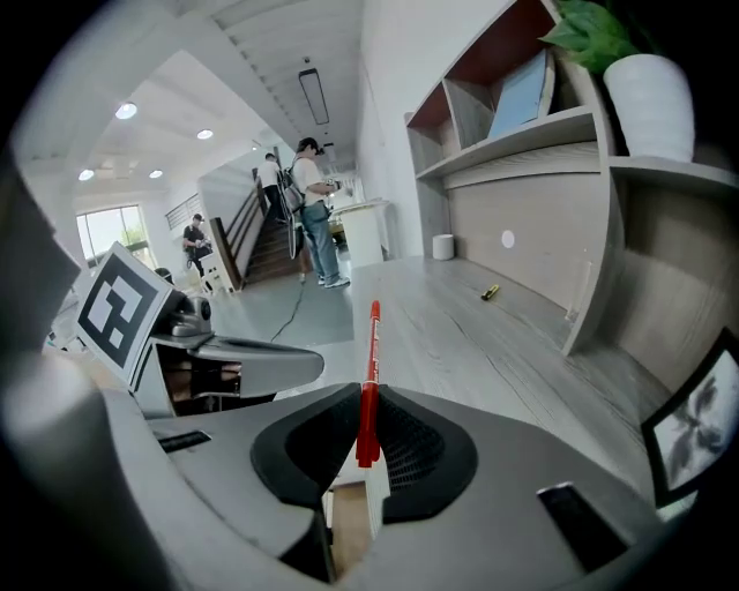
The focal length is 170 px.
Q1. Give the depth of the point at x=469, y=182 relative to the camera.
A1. 0.460 m

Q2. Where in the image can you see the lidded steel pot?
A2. no lidded steel pot in view

